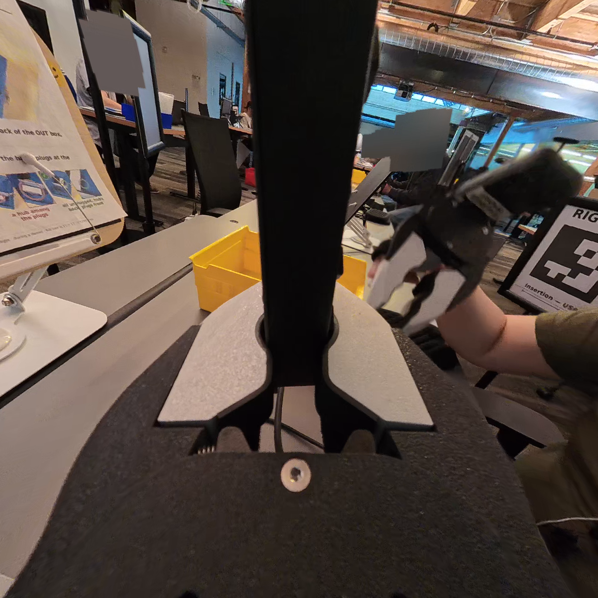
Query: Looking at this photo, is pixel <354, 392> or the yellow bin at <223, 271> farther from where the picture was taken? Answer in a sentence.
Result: In this photo, of pixel <354, 392> and the yellow bin at <223, 271>, the more distant one is the yellow bin at <223, 271>.
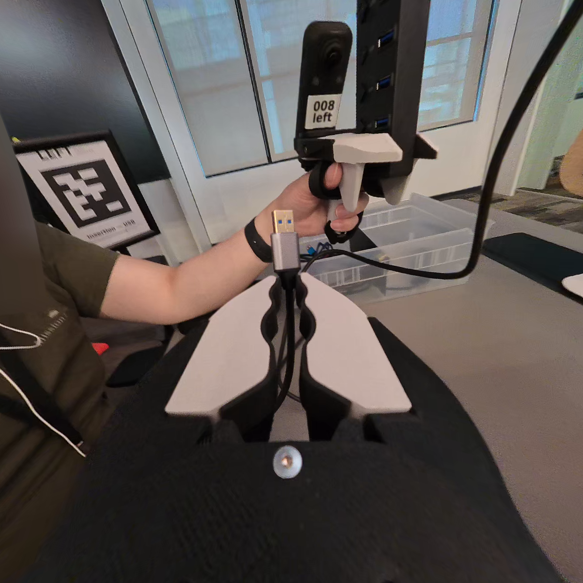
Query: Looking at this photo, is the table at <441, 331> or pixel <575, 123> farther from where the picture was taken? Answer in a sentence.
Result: In this photo, of the table at <441, 331> and pixel <575, 123>, the more distant one is pixel <575, 123>.
